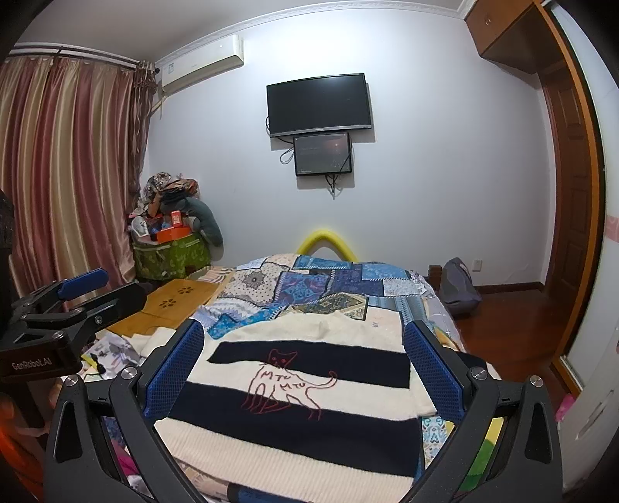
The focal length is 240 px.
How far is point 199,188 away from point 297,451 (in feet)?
6.820

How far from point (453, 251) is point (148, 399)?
1.969 m

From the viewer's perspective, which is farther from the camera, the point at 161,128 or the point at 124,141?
the point at 161,128

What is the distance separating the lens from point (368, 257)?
175.9 centimetres

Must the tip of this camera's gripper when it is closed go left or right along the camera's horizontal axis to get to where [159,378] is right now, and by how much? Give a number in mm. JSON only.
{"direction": "left", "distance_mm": 54}

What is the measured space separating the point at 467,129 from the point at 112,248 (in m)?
2.930

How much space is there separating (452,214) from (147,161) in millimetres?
2805

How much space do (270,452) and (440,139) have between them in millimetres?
1902

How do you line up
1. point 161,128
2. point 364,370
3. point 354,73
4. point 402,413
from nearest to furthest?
point 402,413 < point 364,370 < point 354,73 < point 161,128

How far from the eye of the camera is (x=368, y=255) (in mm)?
1755

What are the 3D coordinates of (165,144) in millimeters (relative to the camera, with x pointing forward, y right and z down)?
(1858, -1325, -1095)

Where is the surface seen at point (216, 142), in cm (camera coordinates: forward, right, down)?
(175.6, -71.9, -96.1)

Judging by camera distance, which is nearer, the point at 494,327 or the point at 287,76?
the point at 494,327

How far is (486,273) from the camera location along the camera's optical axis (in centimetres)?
156.5

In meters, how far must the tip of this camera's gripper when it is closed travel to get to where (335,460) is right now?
0.218

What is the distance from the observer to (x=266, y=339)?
52.2 cm

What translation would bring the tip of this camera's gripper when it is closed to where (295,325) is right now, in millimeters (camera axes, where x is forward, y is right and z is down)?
(419, -16, 123)

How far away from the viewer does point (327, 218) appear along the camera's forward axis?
174.5 centimetres

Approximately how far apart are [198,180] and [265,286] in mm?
1446

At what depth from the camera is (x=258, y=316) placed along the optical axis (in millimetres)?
666

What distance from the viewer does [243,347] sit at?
50.0 cm

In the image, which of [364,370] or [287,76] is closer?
[364,370]

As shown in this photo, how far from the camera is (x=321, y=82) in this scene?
4.532 ft

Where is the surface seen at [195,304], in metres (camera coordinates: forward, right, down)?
(0.899, -0.436, 0.191)

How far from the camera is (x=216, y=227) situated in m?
1.873

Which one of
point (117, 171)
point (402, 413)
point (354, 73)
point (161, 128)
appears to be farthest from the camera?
point (161, 128)

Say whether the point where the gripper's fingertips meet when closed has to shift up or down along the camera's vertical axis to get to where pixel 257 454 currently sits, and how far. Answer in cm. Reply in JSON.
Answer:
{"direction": "down", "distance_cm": 19.8}
